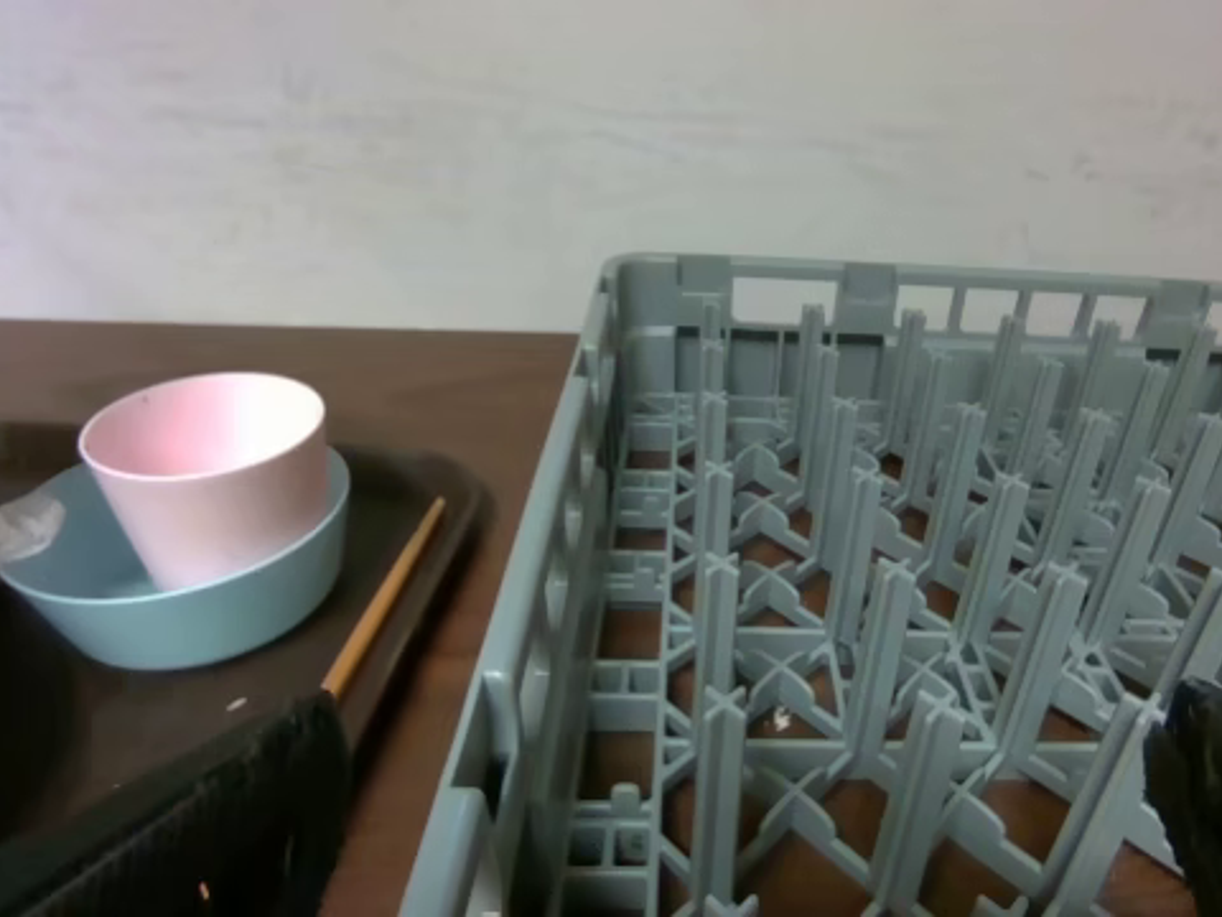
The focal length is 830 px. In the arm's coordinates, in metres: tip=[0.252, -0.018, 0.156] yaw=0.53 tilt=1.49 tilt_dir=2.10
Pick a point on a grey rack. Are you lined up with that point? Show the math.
Grey rack: at (948, 513)
Going straight down, the gripper lands: below the image
Error right in the image ≈ 0.095 m
Error up in the image ≈ 0.236 m
Image right, in the arm's axes = (cos(yaw), sin(yaw)) = (cos(0.53), sin(0.53)) = (0.863, 0.506)
Image up, in the arm's axes = (-sin(yaw), cos(yaw)) = (-0.506, 0.863)
Move = error right × image right + error up × image up = 0.095 × (0.863, 0.506) + 0.236 × (-0.506, 0.863) = (-0.037, 0.252) m
New position = tip + move = (0.252, -0.018) + (-0.037, 0.252) = (0.215, 0.234) m
Distance to move = √((-0.037)² + 0.252²) = 0.255 m
Lined up (within 0.02 m)? 0.255 ≥ 0.02, so no
